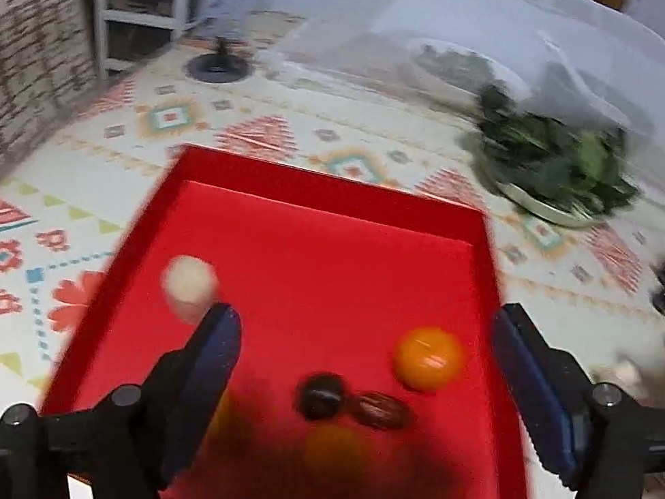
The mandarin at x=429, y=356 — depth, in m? 0.210
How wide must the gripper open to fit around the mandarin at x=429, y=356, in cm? 4.0
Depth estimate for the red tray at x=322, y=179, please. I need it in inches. 11.8
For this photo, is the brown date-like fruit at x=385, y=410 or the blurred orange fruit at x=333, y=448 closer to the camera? blurred orange fruit
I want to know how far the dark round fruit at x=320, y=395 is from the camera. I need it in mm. 185
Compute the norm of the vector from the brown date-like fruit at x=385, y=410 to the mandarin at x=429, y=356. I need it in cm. 3.7
